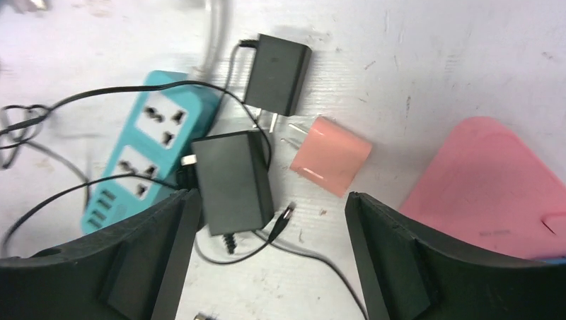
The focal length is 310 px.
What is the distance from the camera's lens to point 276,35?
0.735 ft

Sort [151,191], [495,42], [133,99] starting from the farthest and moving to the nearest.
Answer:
[133,99], [151,191], [495,42]

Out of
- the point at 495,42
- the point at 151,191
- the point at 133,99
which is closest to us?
the point at 495,42

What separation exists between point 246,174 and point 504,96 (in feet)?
0.585

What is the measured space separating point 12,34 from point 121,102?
0.409 feet

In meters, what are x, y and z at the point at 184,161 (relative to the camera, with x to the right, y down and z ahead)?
(-0.075, 0.001, 0.232)

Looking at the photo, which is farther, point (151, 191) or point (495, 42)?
point (151, 191)

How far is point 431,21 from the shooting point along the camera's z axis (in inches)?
7.95

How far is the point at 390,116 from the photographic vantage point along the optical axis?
218 millimetres

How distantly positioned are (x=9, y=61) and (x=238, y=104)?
9.00 inches

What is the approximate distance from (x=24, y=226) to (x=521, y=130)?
450mm

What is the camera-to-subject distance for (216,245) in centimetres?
26.8

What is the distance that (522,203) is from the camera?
6.77 inches

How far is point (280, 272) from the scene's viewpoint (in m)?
0.260

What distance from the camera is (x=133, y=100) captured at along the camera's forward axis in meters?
0.259

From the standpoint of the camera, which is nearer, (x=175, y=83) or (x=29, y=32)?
(x=175, y=83)

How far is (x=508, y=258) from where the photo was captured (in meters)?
0.071

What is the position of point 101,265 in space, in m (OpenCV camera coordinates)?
(-0.042, 0.025, 0.070)

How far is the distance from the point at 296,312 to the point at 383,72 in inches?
8.17

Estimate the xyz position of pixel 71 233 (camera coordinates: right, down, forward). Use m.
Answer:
(-0.212, 0.074, 0.301)

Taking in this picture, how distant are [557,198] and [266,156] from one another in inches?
7.08

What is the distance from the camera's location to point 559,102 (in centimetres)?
19.6

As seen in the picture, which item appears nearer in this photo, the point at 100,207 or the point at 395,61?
the point at 395,61
